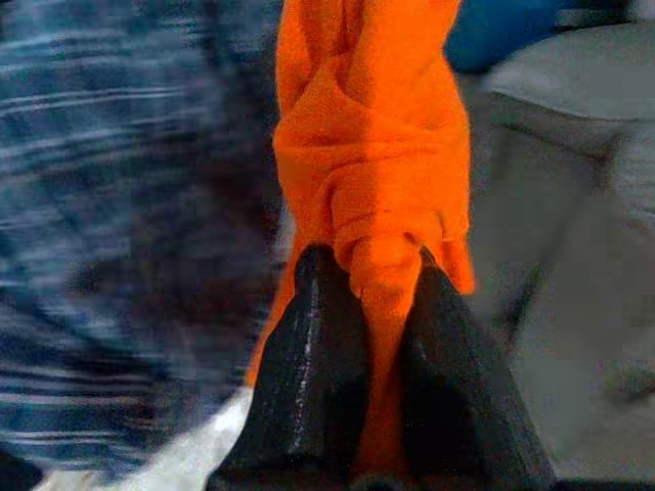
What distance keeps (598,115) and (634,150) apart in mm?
55

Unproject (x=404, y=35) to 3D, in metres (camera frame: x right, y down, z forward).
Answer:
(0.014, -0.037, 0.075)

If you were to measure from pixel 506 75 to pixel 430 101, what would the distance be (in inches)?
19.33

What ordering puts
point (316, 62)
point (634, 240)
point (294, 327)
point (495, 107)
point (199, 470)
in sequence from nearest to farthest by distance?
point (294, 327), point (316, 62), point (634, 240), point (495, 107), point (199, 470)

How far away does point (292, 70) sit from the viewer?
88mm

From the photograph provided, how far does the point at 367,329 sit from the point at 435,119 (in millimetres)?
42

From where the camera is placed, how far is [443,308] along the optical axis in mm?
64

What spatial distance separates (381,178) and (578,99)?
45.5 centimetres

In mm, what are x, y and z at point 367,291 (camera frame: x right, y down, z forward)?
(7, 8, 66)

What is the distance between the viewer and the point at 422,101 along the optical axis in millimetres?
78

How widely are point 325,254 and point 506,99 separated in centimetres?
50.0

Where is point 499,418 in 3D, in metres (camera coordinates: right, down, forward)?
(0.024, 0.024, 0.056)

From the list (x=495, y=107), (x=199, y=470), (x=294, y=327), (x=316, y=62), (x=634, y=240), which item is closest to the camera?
(x=294, y=327)

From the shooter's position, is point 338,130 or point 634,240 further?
point 634,240

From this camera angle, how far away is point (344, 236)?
0.236 feet

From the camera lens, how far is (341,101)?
7.6cm

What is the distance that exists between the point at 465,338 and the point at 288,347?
0.087 feet

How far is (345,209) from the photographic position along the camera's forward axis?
2.88 inches

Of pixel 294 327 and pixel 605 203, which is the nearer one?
pixel 294 327

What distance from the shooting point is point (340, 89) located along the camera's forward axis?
7.8cm

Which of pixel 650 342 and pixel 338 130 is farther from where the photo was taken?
pixel 650 342

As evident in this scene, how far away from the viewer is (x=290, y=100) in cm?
9.0

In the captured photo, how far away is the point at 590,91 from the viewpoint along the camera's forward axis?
425mm
